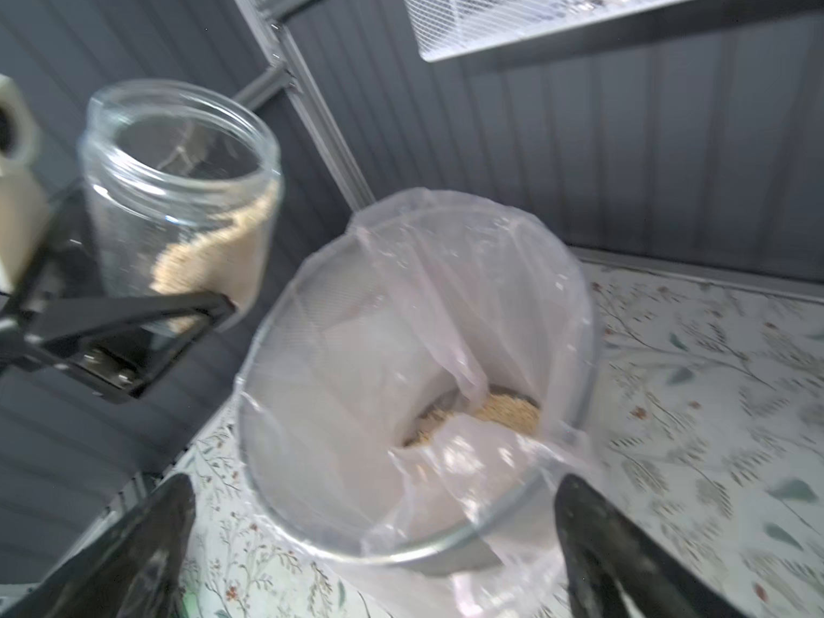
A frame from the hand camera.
Distance, please: fingertips to the grey plastic-lined bin at pixel (435,554). Report lengths in centimeters. 9.6 cm.
